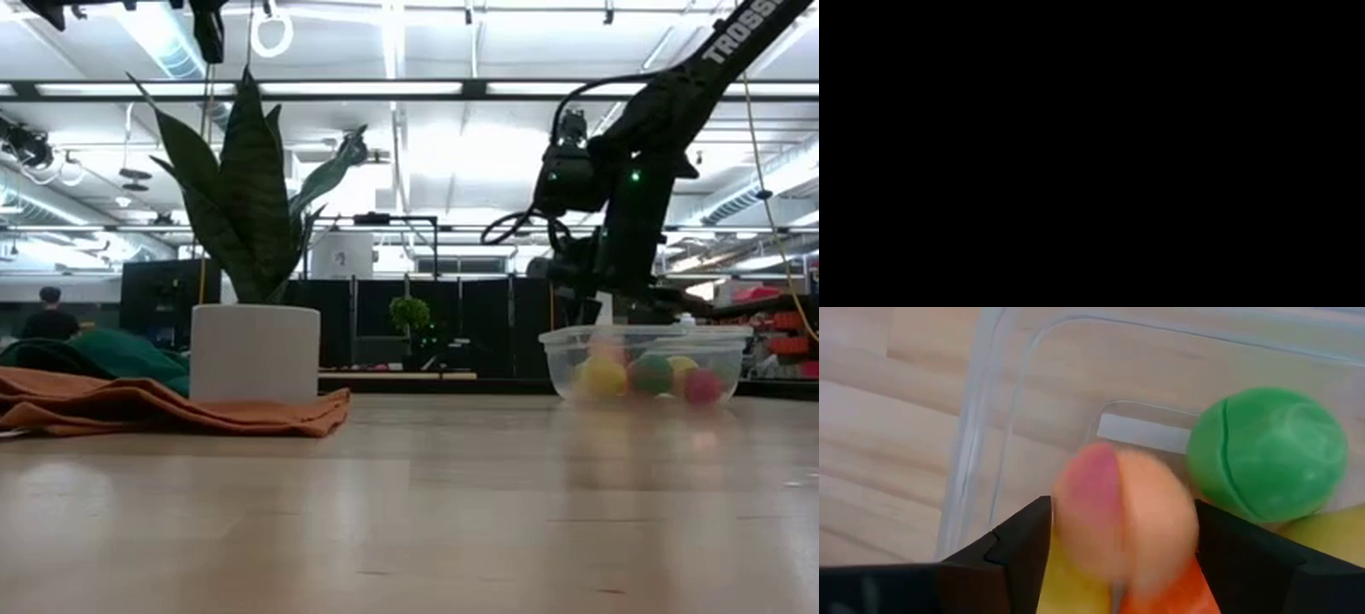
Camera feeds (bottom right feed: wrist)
Input: Looking at this photo, what's the depth of the spot at pixel 1185,542? Roughly is fine.
Output: About 91 mm.
Input: Please report the distance between the lens and the blurred peach-and-pink fruit seen at 1126,521. Roughly is fine.
Output: About 91 mm.
Input: Is the distance from the camera to the green ball seen at 1267,452 greater than the distance to the spot at pixel 1029,335? (Y/N)
Output: N.
Input: Report the depth value at the spot at pixel 1347,572. Roughly is fine.
Output: About 54 mm.
Input: What's the distance between the green ball seen at 1267,452 and the blurred peach-and-pink fruit seen at 1126,521? Roughly is fine.
Output: About 52 mm.
Input: Let me check the distance from the spot at pixel 1347,572 to the spot at pixel 938,320. Roughly is fine.
Output: About 195 mm.
Input: What's the distance to the spot at pixel 938,320 from the camera position? Roughly is fine.
Output: About 152 mm.
